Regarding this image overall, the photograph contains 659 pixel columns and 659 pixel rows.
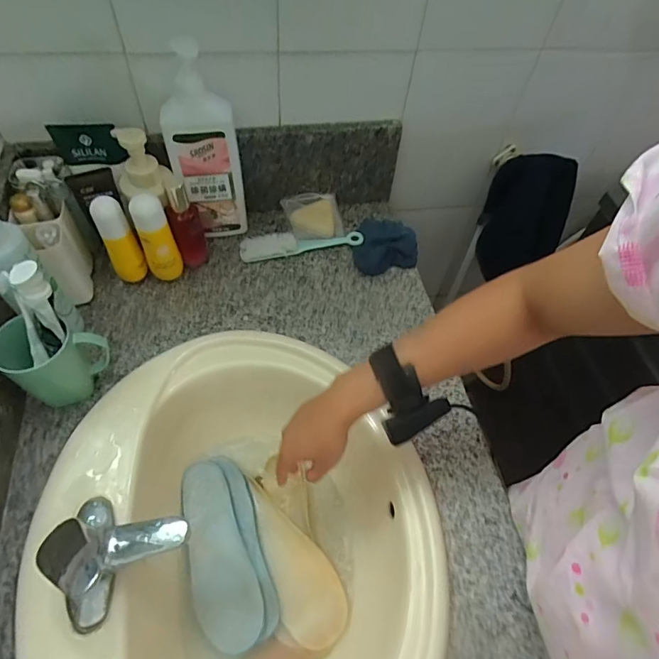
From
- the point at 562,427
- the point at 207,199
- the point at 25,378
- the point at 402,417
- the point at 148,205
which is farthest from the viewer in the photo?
the point at 562,427

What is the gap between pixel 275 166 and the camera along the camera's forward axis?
726mm

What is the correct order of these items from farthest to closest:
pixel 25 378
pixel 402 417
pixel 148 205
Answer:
pixel 148 205, pixel 25 378, pixel 402 417

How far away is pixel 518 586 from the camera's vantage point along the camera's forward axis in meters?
0.498

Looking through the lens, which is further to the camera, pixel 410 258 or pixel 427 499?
pixel 410 258

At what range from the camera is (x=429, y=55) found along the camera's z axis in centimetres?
66.1

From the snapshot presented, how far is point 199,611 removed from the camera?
55.2cm

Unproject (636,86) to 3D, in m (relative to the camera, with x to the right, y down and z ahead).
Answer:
(0.533, -0.422, 0.782)

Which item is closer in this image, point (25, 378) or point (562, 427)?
point (25, 378)

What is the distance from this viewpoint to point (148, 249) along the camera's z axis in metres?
0.645

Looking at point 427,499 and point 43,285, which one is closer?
point 43,285

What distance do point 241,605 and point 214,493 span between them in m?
0.143

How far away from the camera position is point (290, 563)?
583 millimetres

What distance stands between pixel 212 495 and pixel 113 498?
0.141m

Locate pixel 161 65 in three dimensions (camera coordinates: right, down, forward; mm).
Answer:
(-216, -340, 581)

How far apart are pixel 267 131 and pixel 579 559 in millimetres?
647

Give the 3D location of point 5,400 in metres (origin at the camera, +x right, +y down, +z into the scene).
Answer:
(-0.393, 0.086, 0.546)

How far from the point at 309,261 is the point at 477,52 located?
0.390 m

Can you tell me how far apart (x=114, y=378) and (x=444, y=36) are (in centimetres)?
64.6

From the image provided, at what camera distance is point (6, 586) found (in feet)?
1.561

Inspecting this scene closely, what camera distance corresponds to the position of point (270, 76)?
2.056 ft

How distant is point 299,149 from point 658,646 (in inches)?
27.25

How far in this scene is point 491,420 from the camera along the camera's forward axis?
38.59 inches
